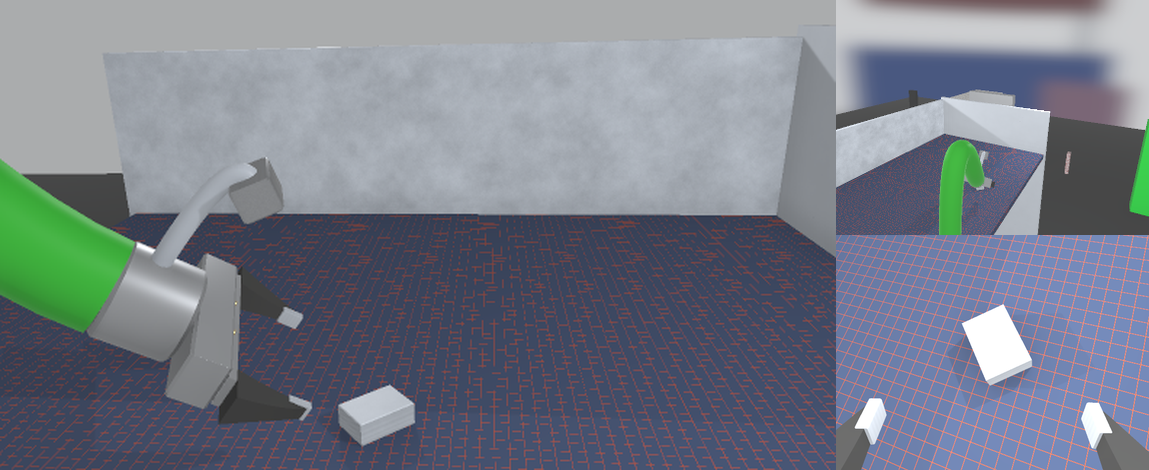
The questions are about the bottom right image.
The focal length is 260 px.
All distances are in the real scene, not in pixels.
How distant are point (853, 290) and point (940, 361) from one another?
0.119m

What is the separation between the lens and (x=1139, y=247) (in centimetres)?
20.8

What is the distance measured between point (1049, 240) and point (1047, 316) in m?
0.073

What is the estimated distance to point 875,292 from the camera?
0.772 ft

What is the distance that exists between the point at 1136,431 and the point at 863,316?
0.766 ft

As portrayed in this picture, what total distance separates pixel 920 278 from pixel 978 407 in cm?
12.9

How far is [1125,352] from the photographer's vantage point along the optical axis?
0.183m

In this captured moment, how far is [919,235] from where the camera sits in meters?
0.249

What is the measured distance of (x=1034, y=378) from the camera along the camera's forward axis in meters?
0.187

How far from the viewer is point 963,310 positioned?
21.5 cm

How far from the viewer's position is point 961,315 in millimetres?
213

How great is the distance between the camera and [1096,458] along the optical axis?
0.165 m

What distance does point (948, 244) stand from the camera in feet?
0.788

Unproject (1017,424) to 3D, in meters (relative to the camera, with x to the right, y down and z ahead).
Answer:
(0.018, 0.050, 0.179)

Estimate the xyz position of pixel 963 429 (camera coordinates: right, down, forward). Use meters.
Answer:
(-0.021, 0.055, 0.184)

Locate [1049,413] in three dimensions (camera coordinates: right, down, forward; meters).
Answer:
(0.039, 0.042, 0.178)
